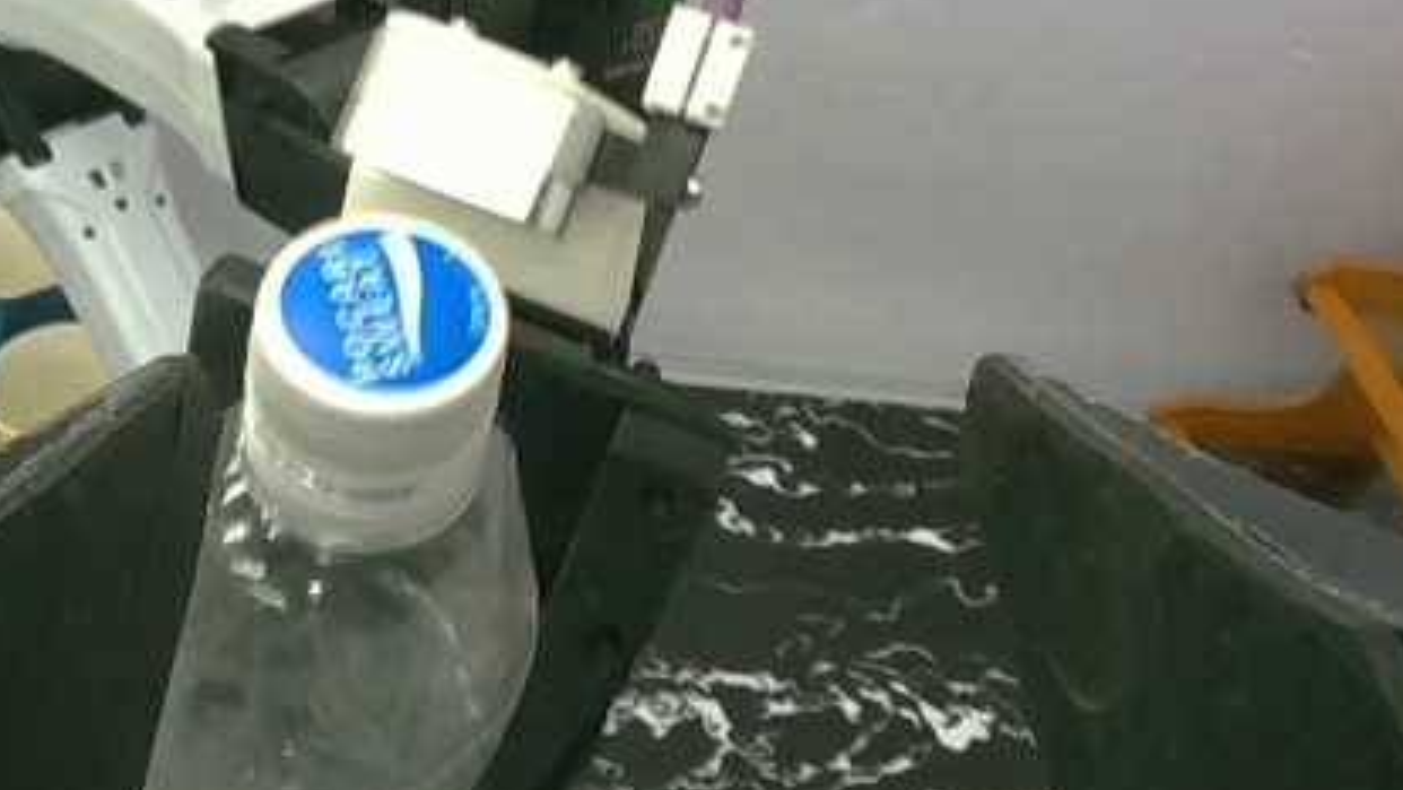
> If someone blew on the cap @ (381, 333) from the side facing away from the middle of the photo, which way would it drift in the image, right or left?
right
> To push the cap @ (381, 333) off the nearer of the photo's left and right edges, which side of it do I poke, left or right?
right
